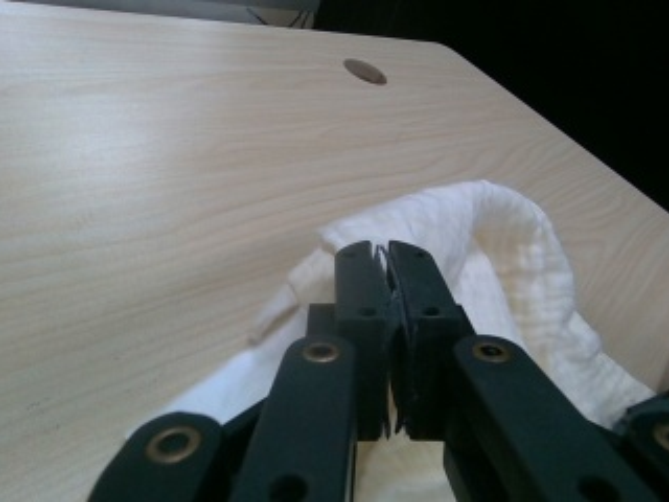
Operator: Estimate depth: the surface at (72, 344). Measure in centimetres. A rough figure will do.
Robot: About 17 cm.
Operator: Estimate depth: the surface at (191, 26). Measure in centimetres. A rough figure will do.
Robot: About 40 cm.
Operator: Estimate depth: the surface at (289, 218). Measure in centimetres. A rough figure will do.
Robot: About 27 cm.
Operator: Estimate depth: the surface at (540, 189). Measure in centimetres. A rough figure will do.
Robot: About 43 cm.
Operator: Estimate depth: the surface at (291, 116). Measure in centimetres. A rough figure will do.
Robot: About 35 cm.
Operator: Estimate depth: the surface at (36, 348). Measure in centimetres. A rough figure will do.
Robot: About 17 cm.
